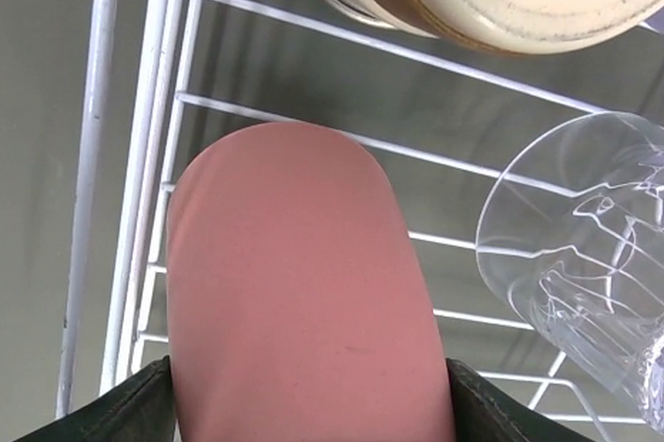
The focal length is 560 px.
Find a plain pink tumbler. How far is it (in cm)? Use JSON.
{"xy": [311, 375], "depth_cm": 10.9}
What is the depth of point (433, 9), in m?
0.092
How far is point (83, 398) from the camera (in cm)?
24.2
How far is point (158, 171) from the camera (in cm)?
19.2
